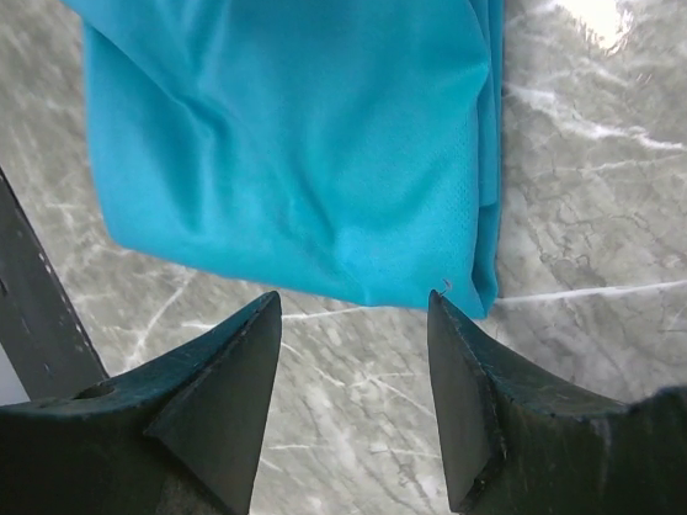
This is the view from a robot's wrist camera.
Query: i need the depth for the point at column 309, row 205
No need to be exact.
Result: 0.21 m
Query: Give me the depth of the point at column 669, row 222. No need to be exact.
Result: 0.16 m
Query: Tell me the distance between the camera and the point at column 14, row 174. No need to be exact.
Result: 0.38 m
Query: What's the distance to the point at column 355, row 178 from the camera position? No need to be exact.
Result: 0.20 m
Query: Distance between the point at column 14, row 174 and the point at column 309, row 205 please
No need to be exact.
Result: 0.30 m
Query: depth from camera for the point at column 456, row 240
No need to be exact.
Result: 0.18 m
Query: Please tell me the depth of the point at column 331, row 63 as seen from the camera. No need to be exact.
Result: 0.19 m
